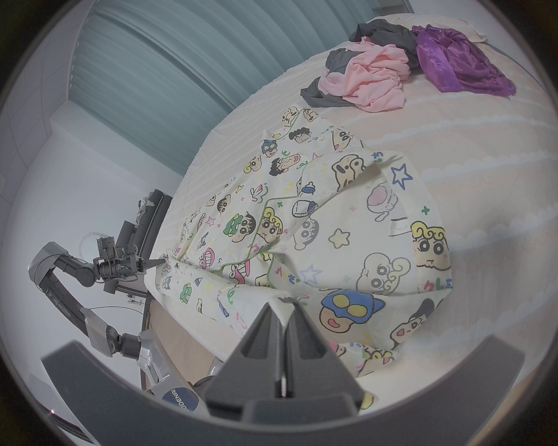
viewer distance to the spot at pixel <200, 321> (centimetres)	23.2
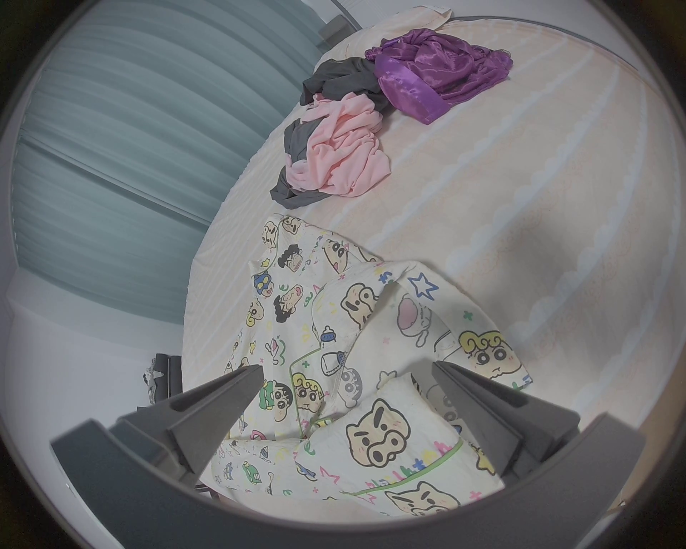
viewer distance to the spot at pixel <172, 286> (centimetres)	150.3
